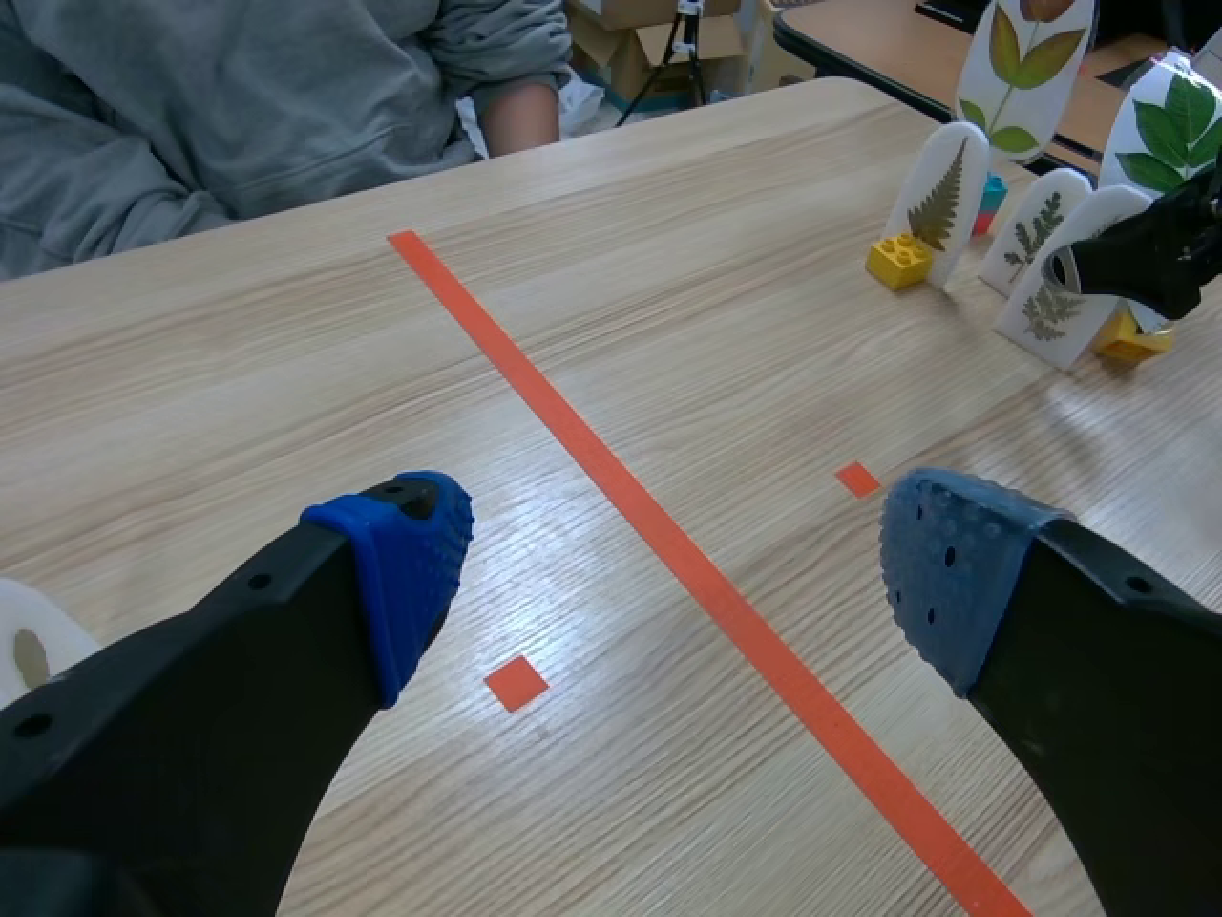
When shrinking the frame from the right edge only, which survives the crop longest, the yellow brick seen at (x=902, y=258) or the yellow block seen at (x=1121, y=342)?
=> The yellow brick.
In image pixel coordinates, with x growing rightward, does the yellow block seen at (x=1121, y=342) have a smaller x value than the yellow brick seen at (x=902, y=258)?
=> No.
